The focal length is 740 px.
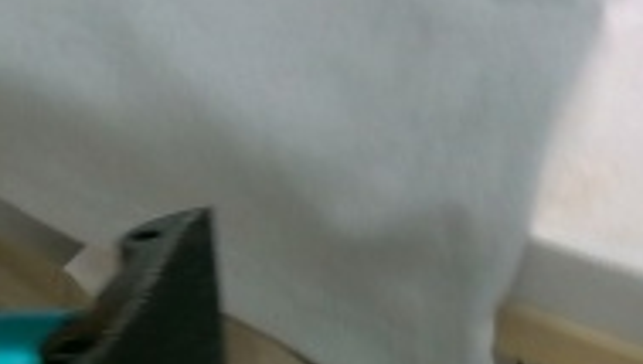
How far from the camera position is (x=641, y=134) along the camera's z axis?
0.15m

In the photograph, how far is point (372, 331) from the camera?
15.2 cm

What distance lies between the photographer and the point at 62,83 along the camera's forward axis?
186 millimetres

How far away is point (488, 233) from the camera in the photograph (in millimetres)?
134

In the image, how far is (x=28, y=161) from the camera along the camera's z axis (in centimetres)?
18.9

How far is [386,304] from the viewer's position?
14.9 cm

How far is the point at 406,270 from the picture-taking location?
0.474 ft
